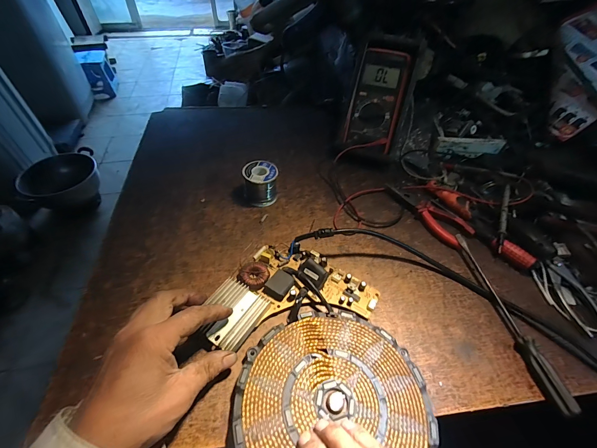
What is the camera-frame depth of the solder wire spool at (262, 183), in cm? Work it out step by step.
Edges: (259, 160), (259, 207)
Physical size across the view ≈ 7.2 cm
Size in pixels = 207 - 160 = 47 px
Focal length ≈ 300 px
Distance from the camera = focal length · physical size / size in pixels = 300 · 7.2 / 47 = 46.0 cm
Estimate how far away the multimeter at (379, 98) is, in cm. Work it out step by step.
Edges: (400, 36), (367, 157)
Physical size across the view ≈ 22.3 cm
Size in pixels = √((400 - 367)² + (157 - 36)²) = 125 px
Distance from the camera = focal length · physical size / size in pixels = 300 · 22.3 / 125 = 53.5 cm
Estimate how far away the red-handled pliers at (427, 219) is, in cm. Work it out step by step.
Edges: (385, 187), (460, 243)
Physical size across the view ≈ 14.9 cm
Size in pixels = √((460 - 385)² + (243 - 187)²) = 94 px
Distance from the camera = focal length · physical size / size in pixels = 300 · 14.9 / 94 = 47.6 cm
